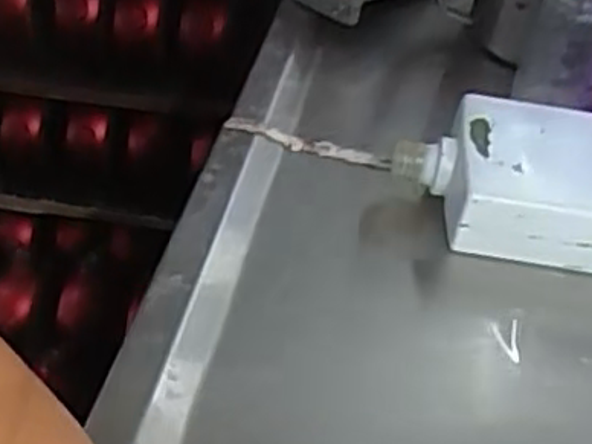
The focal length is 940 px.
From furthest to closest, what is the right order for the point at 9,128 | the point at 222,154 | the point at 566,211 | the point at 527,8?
the point at 9,128
the point at 527,8
the point at 222,154
the point at 566,211

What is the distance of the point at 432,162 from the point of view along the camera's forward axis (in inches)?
22.99

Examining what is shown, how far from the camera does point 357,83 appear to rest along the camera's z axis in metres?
0.751

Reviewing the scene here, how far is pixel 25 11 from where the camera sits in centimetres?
107.8

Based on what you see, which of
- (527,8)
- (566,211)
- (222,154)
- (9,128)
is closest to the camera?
(566,211)

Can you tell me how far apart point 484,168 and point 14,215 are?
0.823 meters

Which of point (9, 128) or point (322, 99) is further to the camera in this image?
point (9, 128)

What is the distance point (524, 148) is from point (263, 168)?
0.557 ft

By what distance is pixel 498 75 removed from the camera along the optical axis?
0.745 metres

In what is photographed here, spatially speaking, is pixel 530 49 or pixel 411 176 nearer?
pixel 411 176

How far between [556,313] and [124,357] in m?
0.280

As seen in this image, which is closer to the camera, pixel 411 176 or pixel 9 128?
pixel 411 176

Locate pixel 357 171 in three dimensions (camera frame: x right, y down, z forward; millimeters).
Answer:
(40, -33, 626)

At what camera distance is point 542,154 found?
1.938 ft

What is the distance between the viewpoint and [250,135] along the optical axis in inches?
24.78

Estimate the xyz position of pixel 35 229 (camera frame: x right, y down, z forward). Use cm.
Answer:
(-34.8, 1.0, 124.7)

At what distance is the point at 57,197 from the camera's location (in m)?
1.208

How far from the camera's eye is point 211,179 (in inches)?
22.79

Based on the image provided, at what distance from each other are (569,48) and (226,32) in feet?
1.374

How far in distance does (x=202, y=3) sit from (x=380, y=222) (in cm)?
46.4

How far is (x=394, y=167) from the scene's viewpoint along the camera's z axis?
595 mm

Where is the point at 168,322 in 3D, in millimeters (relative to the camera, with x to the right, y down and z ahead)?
(-65, 52, 479)

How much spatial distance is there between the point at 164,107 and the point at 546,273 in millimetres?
601
